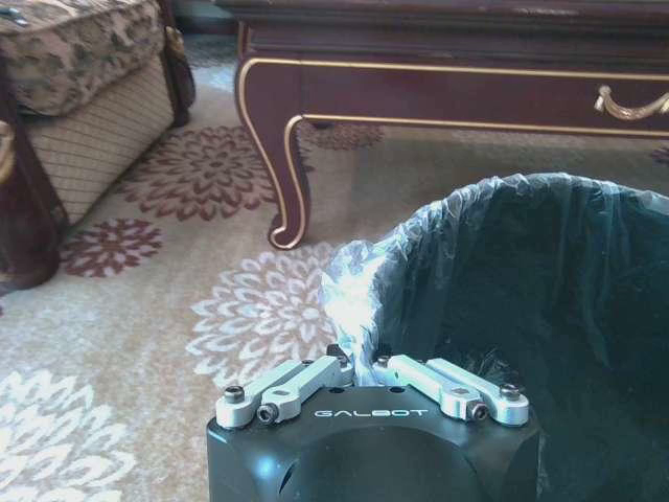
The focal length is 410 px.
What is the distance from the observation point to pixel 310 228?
102.0 cm

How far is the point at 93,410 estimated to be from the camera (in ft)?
2.097

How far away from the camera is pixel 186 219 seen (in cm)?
104.3

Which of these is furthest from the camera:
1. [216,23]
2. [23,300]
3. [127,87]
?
[216,23]

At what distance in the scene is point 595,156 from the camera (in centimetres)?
136.3

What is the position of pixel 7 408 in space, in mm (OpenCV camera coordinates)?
(-513, 236, 637)

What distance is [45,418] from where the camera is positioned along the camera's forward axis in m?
0.627

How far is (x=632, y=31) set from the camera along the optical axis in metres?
0.609

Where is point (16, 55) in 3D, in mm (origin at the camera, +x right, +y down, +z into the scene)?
(-564, -354, 719)

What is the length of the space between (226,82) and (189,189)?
0.931m

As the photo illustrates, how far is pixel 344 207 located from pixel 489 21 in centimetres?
57.2

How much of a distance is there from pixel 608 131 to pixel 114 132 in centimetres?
111.1

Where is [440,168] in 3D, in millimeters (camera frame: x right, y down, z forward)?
(320, -272, 1271)

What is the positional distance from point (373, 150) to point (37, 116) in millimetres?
912

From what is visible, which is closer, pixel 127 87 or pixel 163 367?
pixel 163 367

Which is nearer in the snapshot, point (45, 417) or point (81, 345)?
point (45, 417)

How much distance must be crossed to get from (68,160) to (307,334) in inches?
25.83

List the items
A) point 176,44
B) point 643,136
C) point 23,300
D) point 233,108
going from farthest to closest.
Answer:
point 233,108 > point 176,44 > point 23,300 > point 643,136

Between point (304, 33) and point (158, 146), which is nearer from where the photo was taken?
point (304, 33)

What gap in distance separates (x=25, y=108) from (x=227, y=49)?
1766 mm

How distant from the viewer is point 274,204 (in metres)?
1.097

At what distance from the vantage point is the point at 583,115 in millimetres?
711

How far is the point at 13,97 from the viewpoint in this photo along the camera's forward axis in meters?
0.739
